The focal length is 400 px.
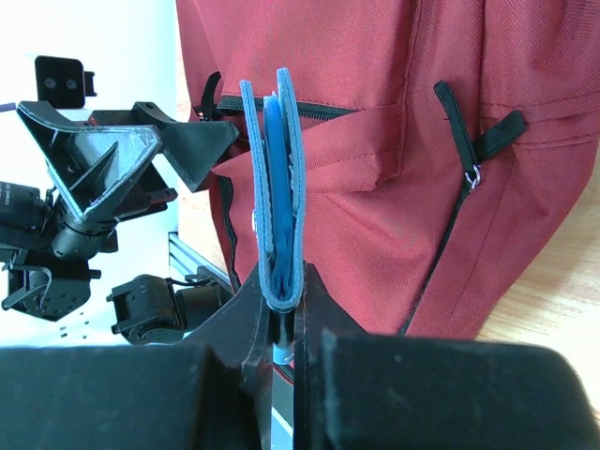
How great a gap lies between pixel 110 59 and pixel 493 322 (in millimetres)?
754

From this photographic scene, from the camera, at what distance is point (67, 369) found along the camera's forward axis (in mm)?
32

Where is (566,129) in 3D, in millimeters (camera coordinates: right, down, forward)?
(109, -39, 168)

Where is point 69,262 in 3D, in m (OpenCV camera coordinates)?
(-0.219, 0.035, 0.371)

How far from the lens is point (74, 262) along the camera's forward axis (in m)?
0.375

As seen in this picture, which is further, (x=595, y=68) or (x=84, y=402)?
(x=595, y=68)

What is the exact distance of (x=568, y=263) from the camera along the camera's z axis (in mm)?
207

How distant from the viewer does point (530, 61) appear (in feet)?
0.544

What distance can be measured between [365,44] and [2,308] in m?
0.411

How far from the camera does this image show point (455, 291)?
20.0cm

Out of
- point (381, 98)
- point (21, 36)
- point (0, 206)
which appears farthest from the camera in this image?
point (21, 36)

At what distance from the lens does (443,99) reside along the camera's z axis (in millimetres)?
198

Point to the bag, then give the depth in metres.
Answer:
(413, 141), 0.215 metres

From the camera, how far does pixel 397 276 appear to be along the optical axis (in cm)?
22.7

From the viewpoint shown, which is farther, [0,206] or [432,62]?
[0,206]

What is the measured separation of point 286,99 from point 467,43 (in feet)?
0.410

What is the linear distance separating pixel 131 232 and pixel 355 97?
2.321 ft

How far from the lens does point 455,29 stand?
19.0 centimetres
